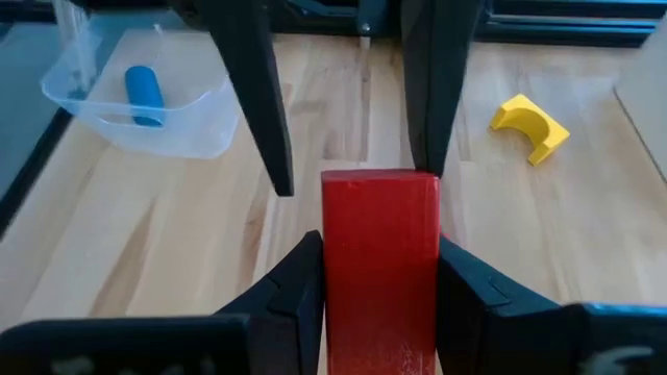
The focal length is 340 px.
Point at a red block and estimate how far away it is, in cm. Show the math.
Location: (378, 202)
Endpoints: (325, 274), (436, 271)
Size in the image = sqrt((436 - 325)**2 + (274 - 271)**2) = 111 px
Actual size ~ 2.8 cm
Depth = focal length * actual size / size in the image = 340 * 2.8 / 111 = 8.6 cm
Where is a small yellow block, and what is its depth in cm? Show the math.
Location: (522, 116)
Endpoints: (503, 105), (553, 150)
Size in the image = sqrt((553 - 503)**2 + (150 - 105)**2) = 67 px
Actual size ~ 6.1 cm
Depth = focal length * actual size / size in the image = 340 * 6.1 / 67 = 31.0 cm
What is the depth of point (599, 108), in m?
0.35
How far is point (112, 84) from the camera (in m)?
0.37
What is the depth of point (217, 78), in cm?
37.6
